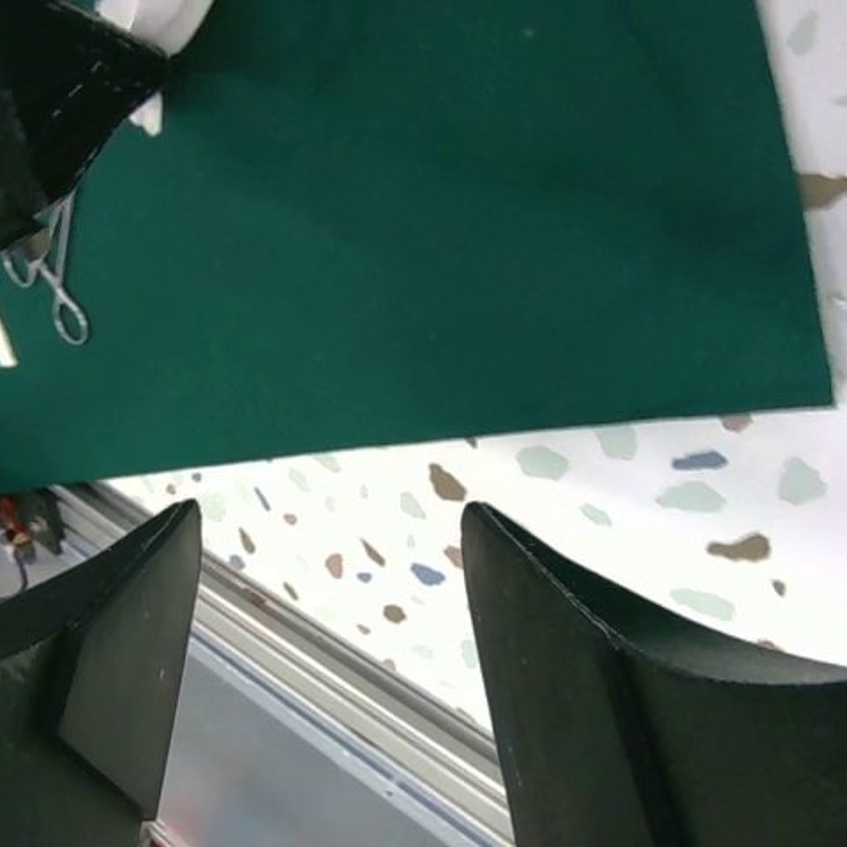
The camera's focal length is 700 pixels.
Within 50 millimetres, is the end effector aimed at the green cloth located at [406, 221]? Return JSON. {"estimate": true}
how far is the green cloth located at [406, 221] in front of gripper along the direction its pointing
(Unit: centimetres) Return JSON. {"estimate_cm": 12.8}
